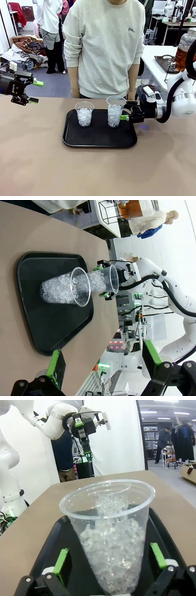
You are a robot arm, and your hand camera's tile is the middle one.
what depth is the spot at pixel [141, 339] at
(in m) Answer in JSON. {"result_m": 2.51}
Measure how far the spot at pixel [167, 242] and the tray at [30, 322] are from each other. (in m) Answer in JSON. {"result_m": 3.93}
How much farther into the scene does the tray at [30, 322] lie than the spot at pixel [4, 265], in m? Answer in JSON. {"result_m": 0.06}
